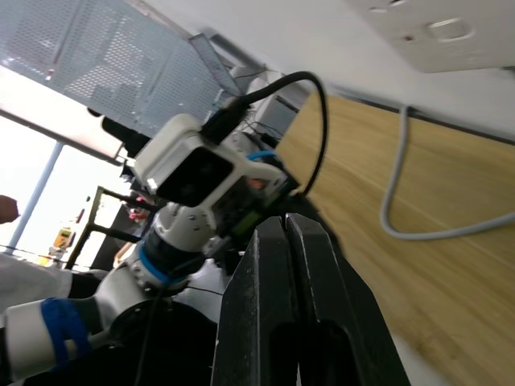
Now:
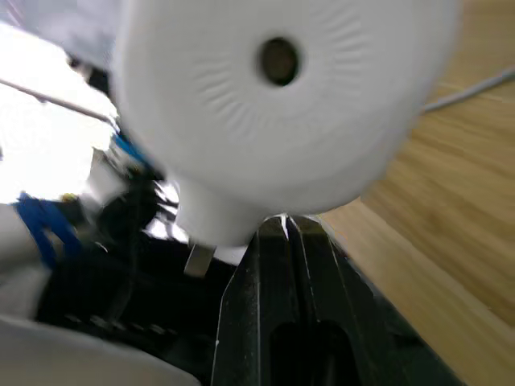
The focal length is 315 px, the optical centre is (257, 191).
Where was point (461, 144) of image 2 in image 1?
[444, 279]
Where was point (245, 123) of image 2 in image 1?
out of view
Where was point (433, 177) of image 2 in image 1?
[420, 305]
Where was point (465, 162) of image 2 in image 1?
[448, 298]
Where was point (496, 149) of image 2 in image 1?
[475, 292]
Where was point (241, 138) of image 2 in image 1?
out of view
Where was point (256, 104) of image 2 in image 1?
out of view
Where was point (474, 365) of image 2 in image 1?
out of view
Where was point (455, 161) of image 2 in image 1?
[439, 294]
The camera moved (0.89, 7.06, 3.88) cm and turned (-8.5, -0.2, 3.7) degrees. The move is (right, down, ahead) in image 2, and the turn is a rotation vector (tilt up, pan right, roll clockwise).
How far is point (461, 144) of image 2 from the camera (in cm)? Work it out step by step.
In image 1: (444, 279)
Lens distortion: small
Corrected for the turn = (444, 279) rotated by (8.5, 0.2, -3.7) degrees = (444, 219)
Parallax in y = 219 − 144 = 75 px
Pixels from centre = 219 − 191 = 28 px
Depth = (focal length × move down − pixels from centre × move ahead) ÷ parallax = (315 × 7.06 − 28 × 3.88) ÷ 75 = (2223.9 − 108.64) ÷ 75 = 2115.26 ÷ 75 = 28.2 cm
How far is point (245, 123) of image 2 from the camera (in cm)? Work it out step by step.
In image 1: out of view, so can't triangulate
Estimated depth ≈ 5.8 cm
